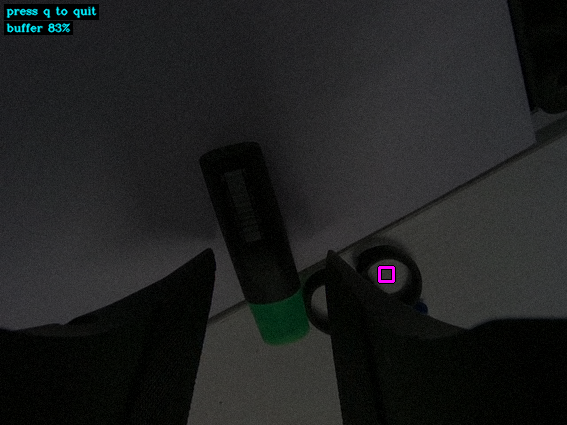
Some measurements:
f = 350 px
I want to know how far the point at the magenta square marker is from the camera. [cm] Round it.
The z-distance from the camera to the point at the magenta square marker is 18 centimeters.
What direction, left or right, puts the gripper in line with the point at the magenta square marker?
To reach the point at the magenta square marker, the hand has to go right.
